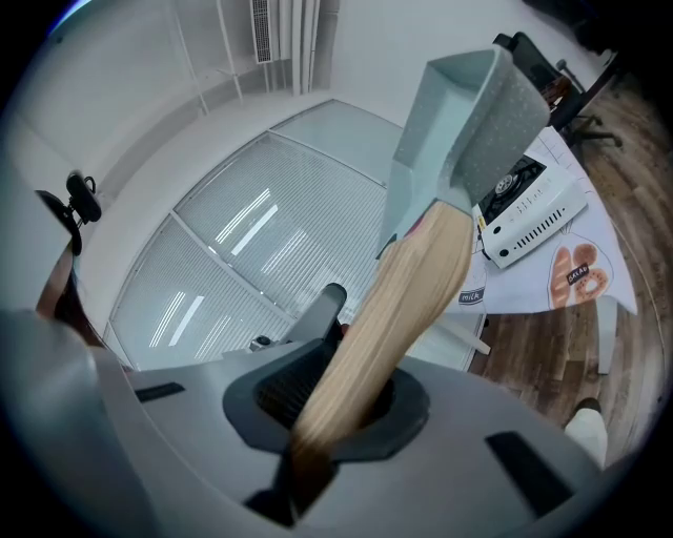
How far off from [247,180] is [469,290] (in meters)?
1.380

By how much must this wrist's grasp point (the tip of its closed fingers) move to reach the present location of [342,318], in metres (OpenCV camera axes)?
(0.039, 0.224, 0.702)

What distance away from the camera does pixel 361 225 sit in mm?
966

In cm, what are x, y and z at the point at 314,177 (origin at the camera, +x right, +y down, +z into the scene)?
(-15.0, -63.3, 104.3)

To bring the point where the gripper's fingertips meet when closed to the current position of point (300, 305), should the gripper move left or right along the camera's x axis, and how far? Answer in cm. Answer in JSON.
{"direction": "left", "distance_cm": 17.9}

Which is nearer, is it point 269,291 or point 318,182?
point 269,291

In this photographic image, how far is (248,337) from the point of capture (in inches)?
28.25

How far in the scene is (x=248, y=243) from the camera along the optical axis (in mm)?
862

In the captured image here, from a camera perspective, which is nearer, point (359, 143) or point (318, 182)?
point (318, 182)

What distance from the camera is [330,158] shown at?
1.109m

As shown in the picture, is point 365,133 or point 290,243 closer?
point 290,243

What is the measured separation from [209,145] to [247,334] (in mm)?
1685

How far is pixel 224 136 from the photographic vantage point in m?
1.086

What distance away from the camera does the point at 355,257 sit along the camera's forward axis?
35.58 inches

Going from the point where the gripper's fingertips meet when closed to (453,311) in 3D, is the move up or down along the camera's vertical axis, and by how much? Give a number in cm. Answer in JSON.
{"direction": "down", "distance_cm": 8.9}

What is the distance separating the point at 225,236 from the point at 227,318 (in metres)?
0.488

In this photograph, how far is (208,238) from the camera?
84.2 centimetres

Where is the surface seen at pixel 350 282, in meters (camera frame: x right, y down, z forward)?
(0.080, 0.089, 0.864)

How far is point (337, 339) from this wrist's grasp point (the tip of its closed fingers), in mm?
69

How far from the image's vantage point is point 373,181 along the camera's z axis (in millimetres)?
1083

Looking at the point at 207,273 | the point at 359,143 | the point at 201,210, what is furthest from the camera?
the point at 359,143

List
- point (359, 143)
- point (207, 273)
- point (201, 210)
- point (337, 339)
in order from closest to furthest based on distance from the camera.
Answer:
point (337, 339) < point (207, 273) < point (201, 210) < point (359, 143)

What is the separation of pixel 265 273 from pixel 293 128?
136.8 cm

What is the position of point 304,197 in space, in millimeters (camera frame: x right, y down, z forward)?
(-207, -452, 985)

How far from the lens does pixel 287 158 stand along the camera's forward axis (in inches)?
42.52

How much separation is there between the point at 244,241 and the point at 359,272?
0.696m

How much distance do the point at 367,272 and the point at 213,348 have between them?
948 mm
